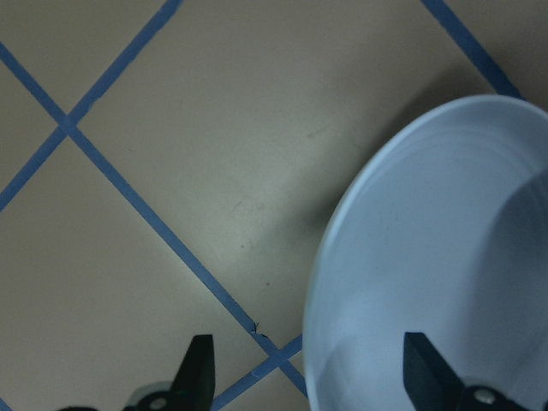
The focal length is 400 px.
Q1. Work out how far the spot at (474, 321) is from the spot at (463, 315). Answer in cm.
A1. 0.8 cm

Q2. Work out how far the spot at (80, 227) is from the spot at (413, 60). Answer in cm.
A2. 26.3 cm

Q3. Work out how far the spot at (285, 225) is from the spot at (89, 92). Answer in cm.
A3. 16.8 cm

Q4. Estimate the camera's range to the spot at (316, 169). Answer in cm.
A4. 26.7 cm

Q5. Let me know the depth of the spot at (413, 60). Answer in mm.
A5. 245 mm

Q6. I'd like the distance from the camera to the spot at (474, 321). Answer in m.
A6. 0.230 m

